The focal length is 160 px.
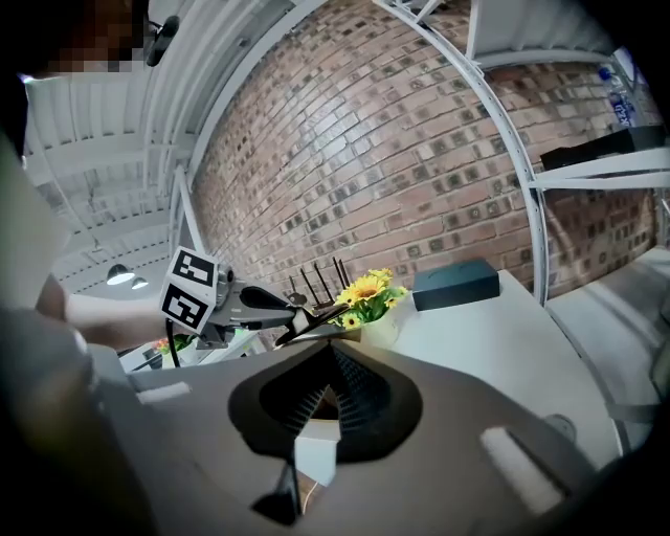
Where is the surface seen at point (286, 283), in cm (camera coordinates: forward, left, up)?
(92.1, 28.7, -11.7)

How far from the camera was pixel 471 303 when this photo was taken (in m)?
0.33

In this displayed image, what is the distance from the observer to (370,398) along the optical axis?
0.214ft

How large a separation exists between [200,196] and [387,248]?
1.83 meters

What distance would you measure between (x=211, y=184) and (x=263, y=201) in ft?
2.53

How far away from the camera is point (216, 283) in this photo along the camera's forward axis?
170 millimetres

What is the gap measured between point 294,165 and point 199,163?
54.15 inches

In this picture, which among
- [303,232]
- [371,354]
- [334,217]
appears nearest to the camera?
[371,354]

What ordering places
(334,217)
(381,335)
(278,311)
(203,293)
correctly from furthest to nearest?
(334,217) → (381,335) → (278,311) → (203,293)

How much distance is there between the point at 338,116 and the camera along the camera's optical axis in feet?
1.57

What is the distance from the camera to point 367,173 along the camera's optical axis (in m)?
0.51

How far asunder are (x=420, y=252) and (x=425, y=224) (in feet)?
0.32

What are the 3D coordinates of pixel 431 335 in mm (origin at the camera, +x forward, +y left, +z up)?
(311, -224, -165)

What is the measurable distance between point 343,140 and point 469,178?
45.2cm

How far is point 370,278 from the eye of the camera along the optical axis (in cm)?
38.4

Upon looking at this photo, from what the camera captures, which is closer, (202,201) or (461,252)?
(461,252)

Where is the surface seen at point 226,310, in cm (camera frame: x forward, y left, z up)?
(18.1, 14.2, -6.2)

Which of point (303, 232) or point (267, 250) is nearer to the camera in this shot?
point (303, 232)

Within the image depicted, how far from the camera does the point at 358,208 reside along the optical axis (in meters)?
0.57

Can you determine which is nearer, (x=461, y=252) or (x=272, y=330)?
(x=461, y=252)

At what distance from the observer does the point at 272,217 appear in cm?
81.3

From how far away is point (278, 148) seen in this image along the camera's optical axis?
2.144 ft

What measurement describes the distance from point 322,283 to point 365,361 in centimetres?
60.5
